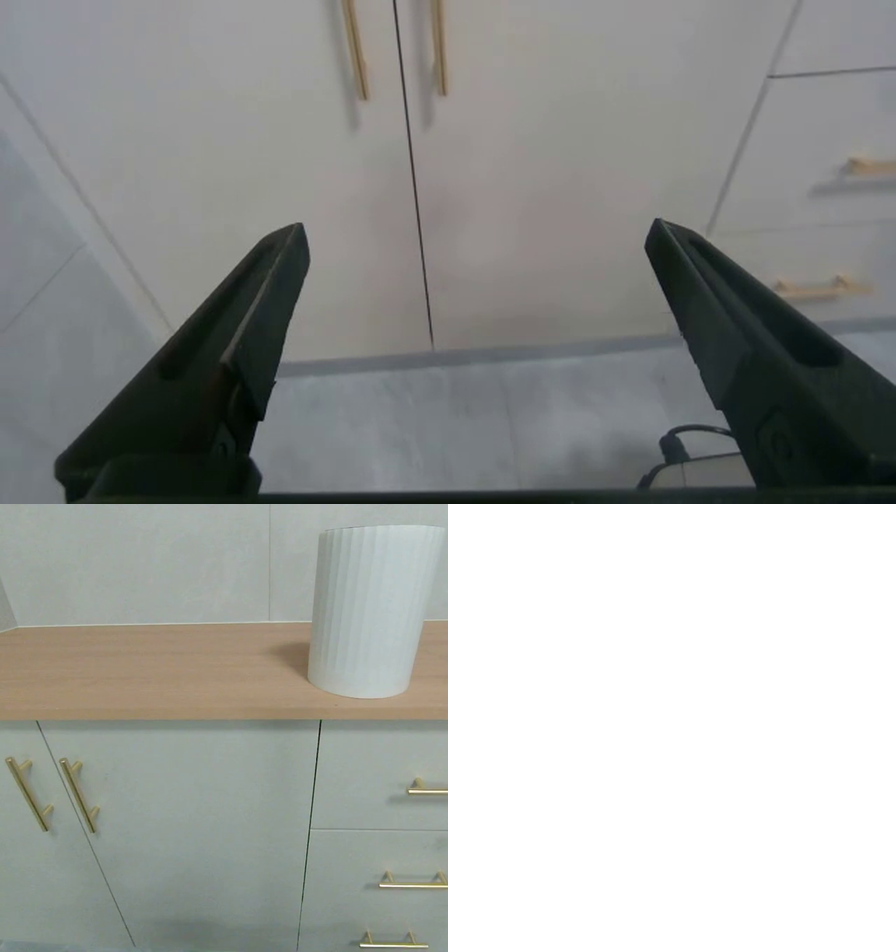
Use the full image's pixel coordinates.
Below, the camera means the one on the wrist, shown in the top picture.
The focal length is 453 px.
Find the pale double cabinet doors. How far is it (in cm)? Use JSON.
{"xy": [560, 168], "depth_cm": 56.4}
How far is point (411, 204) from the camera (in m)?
0.579
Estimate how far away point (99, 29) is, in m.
0.415
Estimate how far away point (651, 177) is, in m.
0.585
